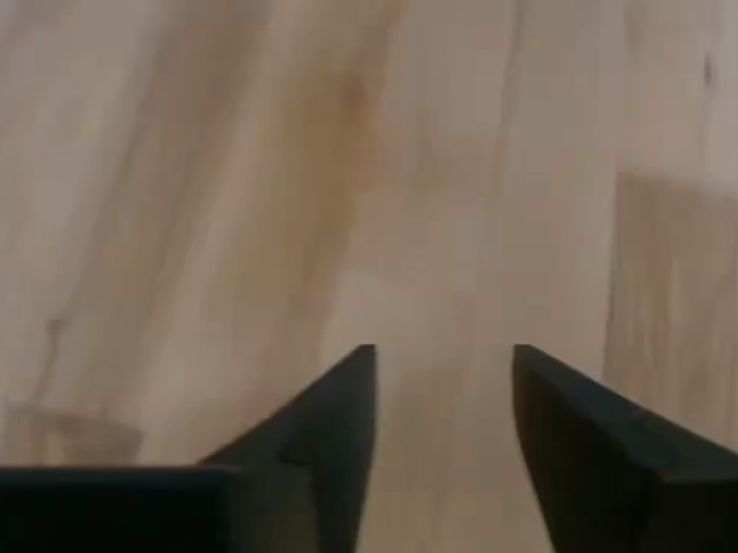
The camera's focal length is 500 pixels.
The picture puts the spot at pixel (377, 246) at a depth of 16.3 centimeters.
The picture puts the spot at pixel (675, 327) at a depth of 15.7 centimeters.
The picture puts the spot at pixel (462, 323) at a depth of 15.6 centimeters.
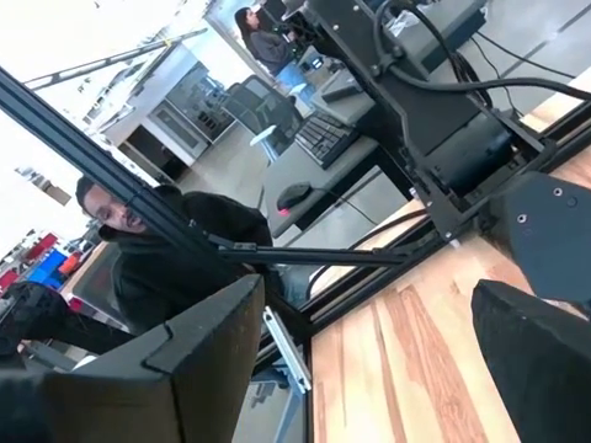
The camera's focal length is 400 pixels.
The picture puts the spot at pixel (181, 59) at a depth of 436.5 centimeters.
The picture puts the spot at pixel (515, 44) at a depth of 272.7 centimeters.
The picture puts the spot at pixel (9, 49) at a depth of 339.3 centimeters.
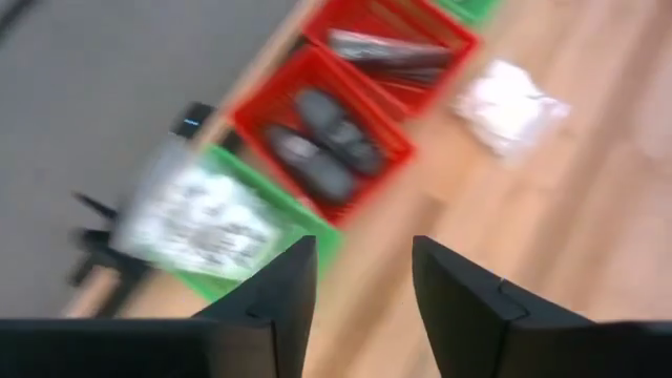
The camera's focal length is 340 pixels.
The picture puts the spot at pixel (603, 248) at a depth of 36.2 centimeters.
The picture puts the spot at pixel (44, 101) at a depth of 117.1 centimeters.
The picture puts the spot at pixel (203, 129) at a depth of 37.5 centimeters.
